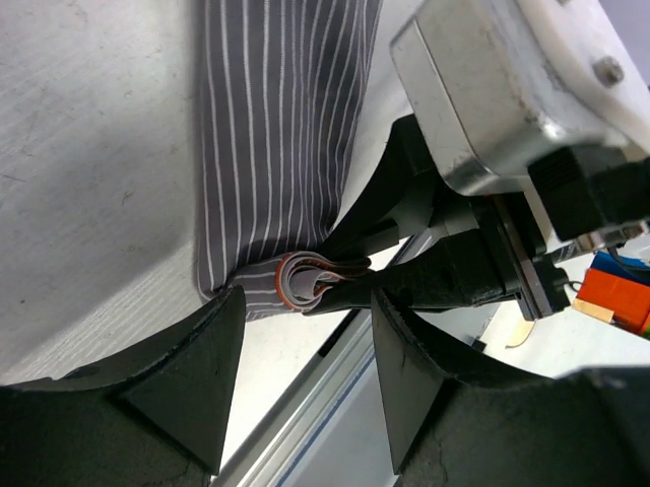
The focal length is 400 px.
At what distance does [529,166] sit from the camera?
0.265 feet

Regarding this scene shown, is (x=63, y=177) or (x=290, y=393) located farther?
(x=290, y=393)

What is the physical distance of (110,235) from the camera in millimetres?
139

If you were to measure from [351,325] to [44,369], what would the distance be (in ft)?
0.804

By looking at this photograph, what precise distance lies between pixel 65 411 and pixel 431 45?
0.091 meters

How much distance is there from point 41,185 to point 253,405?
0.187 m

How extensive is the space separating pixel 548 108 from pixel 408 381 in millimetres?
60

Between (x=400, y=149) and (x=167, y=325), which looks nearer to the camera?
(x=400, y=149)

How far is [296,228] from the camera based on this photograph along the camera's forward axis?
20.0 centimetres

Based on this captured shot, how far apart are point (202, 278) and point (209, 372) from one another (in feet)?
0.279

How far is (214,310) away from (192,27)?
96mm

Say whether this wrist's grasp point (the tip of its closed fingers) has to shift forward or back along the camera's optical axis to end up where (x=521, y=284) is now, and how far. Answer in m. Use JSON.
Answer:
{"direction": "back", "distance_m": 0.023}

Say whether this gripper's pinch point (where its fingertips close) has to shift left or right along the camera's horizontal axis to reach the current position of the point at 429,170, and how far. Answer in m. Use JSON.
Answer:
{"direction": "right", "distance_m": 0.041}

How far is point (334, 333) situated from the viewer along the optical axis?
33.4 centimetres

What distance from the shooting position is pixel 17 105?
105 mm

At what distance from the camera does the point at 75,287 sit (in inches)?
5.36

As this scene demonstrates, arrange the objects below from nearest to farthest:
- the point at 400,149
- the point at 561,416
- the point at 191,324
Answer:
1. the point at 561,416
2. the point at 191,324
3. the point at 400,149

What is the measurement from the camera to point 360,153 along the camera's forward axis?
242mm

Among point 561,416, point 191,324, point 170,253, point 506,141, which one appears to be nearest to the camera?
point 561,416

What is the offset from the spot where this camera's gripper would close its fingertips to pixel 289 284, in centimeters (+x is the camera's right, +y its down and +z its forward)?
(-1.0, -0.1, 3.2)

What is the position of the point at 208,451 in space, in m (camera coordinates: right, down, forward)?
(-0.029, 0.052, 0.101)

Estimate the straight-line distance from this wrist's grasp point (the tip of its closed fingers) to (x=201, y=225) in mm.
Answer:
57

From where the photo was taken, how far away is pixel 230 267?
0.608 feet

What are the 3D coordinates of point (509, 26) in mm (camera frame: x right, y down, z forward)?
(34, -41, 73)

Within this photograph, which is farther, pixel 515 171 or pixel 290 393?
pixel 290 393

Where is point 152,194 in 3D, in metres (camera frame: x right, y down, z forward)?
(-0.062, -0.020, 0.146)

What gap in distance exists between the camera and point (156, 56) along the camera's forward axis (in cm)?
12.9
